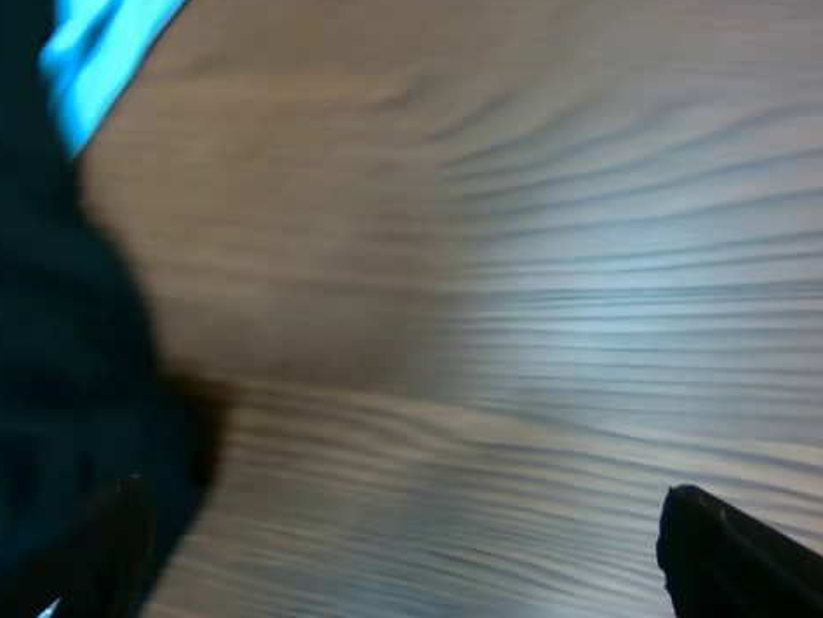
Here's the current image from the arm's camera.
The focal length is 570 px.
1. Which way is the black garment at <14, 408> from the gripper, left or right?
left
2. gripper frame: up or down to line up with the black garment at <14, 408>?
down
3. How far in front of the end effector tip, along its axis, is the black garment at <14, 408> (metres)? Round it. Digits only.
0.11
